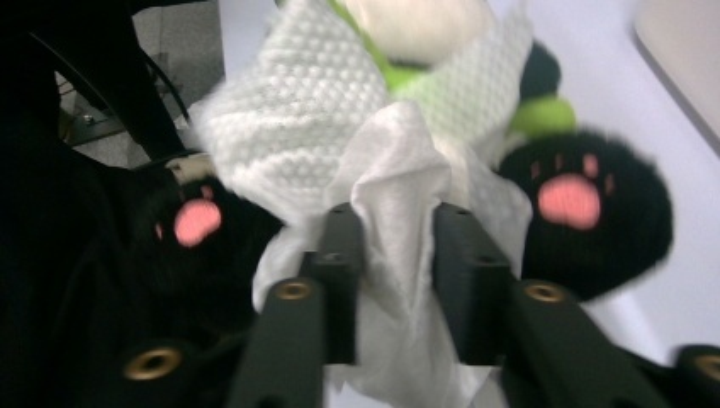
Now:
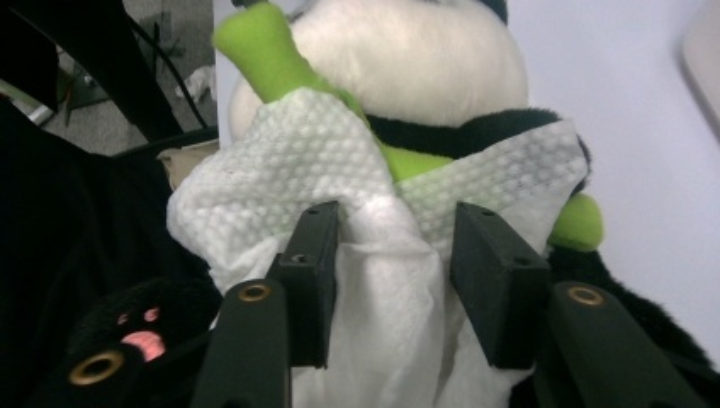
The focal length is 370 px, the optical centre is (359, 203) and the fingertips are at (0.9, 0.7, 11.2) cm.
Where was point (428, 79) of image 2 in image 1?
[426, 26]
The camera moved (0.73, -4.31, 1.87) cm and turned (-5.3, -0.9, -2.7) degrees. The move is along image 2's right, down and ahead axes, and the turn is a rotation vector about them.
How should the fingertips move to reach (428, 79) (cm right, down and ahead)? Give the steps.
Match in image 1: (426, 26)
Lens distortion: small
Corrected for the turn = (426, 26) rotated by (5.3, 0.9, 2.7) degrees = (445, -15)
Shift in y = -15 − 79 = -94 px
Pixels from centre = -15 − 203 = -218 px
Depth = (focal length × move down − pixels from centre × move ahead) ÷ shift = (370 × (-4.31) − (-218) × 1.87) ÷ (-94) = (-1594.7 − (-407.66)) ÷ (-94) = -1187.04 ÷ (-94) = 12.6 cm
Right of the camera = (x − centre x) × depth ÷ focal length = (428 − 359) × 12.6 ÷ 370 = 2.3 cm
Down from the camera = (y − centre y) × depth ÷ focal length = (79 − 203) × 12.6 ÷ 370 = -4.2 cm
From the fingertips = (right, down, depth) − fingertips = (2.3, -4.2, 12.6) − (0.9, 0.7, 11.2) = (1.4, -4.9, 1.4) cm
If I closed now, would that point be between the fingertips? no
